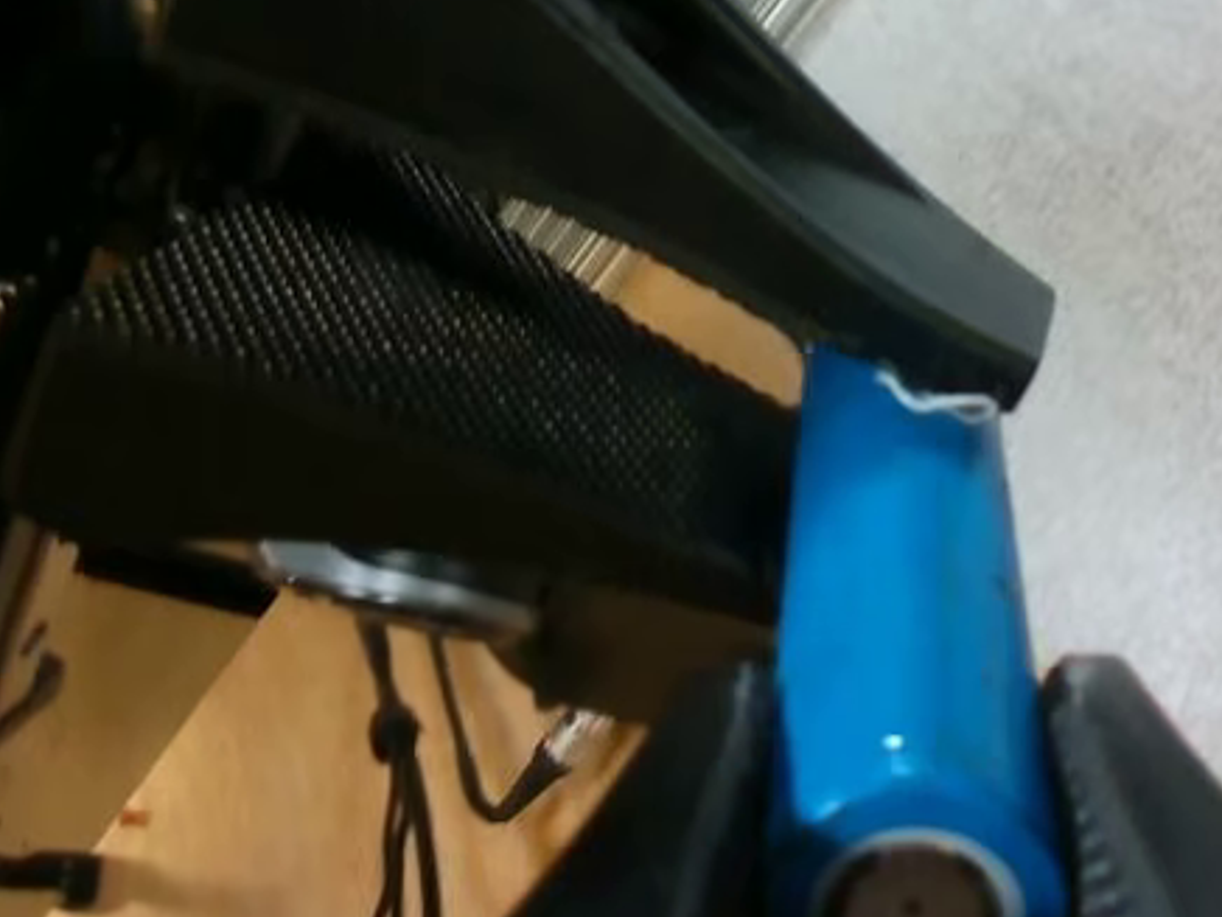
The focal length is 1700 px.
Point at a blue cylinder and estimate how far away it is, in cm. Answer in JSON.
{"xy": [909, 811], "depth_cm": 9.3}
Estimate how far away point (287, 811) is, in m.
0.72
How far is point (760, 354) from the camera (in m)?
0.61
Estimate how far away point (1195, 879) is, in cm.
8.2
